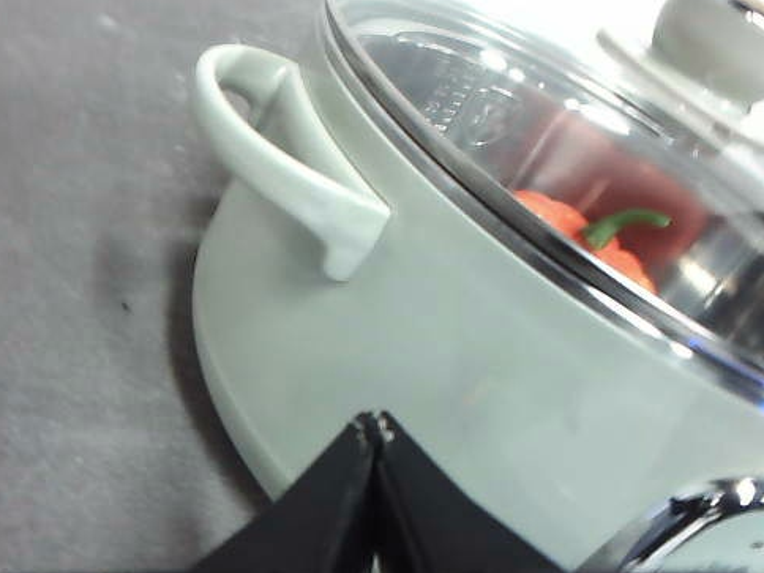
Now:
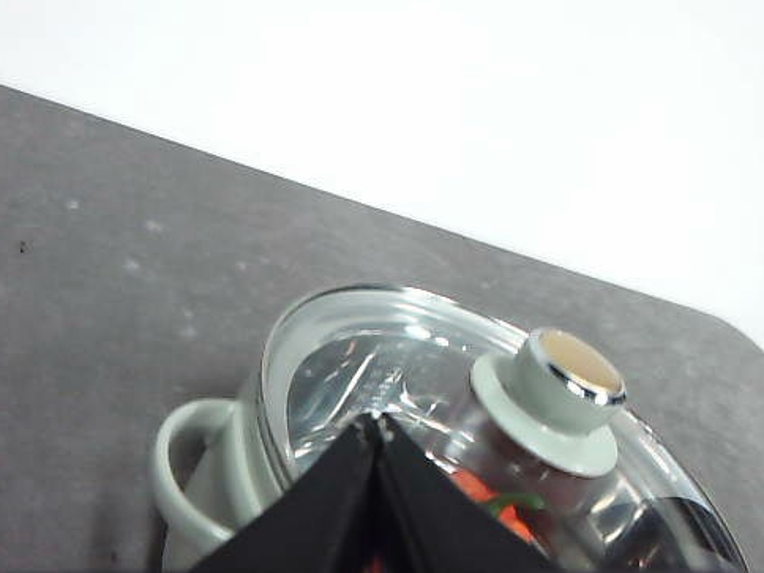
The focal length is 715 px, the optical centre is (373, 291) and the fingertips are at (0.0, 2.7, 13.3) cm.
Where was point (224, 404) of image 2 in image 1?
[274, 60]
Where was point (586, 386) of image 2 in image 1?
out of view
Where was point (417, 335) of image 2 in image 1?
[490, 63]
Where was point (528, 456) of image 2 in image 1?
[678, 127]
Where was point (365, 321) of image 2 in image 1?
[431, 31]
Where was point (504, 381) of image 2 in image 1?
[642, 48]
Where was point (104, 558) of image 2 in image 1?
[113, 306]
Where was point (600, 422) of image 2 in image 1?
out of view
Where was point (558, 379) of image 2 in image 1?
[736, 10]
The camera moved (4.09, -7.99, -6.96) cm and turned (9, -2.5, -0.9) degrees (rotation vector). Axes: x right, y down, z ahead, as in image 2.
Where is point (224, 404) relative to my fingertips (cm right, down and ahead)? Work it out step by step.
In image 1: (274, 60)
Lens distortion: small
Without the rotation = (274, 60) rotated by (-9, 2.5, 0.9) degrees = (311, 179)
Parallax in y = 179 - 404 = -225 px
Pixels from centre = 179 - 291 = -112 px
Depth = (focal length · move down - pixels from centre · move ahead) / parallax = (715 · (-7.99) - (-112) · (-6.96)) / (-225) = (-5712.85 - 779.52) / (-225) = -6492.37 / (-225) = 28.9 cm
Right of the camera = (x - centre x) · depth / focal length = (224 - 373) · 28.9 / 715 = -6.0 cm
Down from the camera = (y - centre y) · depth / focal length = (404 - 291) · 28.9 / 715 = 4.6 cm
Offset = (right, down, depth) - fingertips = (-6.0, 4.6, 28.9) - (0.0, 2.7, 13.3) = (-6.0, 1.9, 15.6) cm
Would closing now pinch that exact spot? no
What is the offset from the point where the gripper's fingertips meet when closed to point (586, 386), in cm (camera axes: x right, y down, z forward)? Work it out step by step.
In image 1: out of view, so can't triangulate
Estimated depth ≈ 28.0 cm
Right of the camera = (x - centre x) · depth / focal length = (586 - 373) · 28.0 / 715 = 8.3 cm
Down from the camera = (y - centre y) · depth / focal length = (386 - 291) · 28.0 / 715 = 3.7 cm
Offset = (right, down, depth) - fingertips = (8.3, 3.7, 28.0) - (0.0, 2.7, 13.3) = (8.3, 1.0, 14.7) cm
Would closing now pinch that exact spot? no
